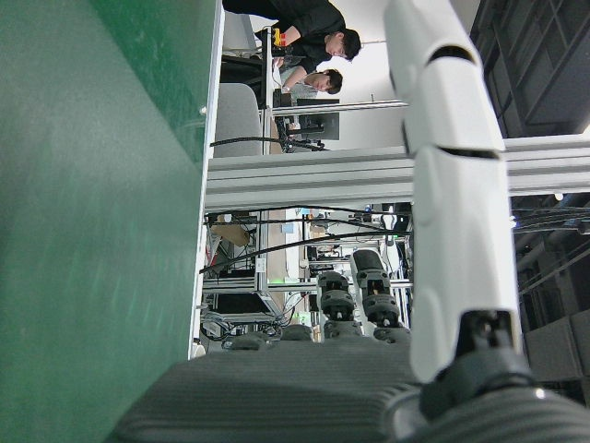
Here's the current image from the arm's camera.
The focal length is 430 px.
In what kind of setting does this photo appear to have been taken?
It appears to have been taken in an indoor laboratory or workshop with metal framing and cables.
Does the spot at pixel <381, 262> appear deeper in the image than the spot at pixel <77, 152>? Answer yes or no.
Yes
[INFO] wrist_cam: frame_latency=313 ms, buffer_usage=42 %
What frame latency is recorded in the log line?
The recorded frame latency is 313 ms.
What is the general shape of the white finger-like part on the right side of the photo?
Long, segmented and rounded
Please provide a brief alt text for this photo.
Sideways robot-mounted view of a workshop
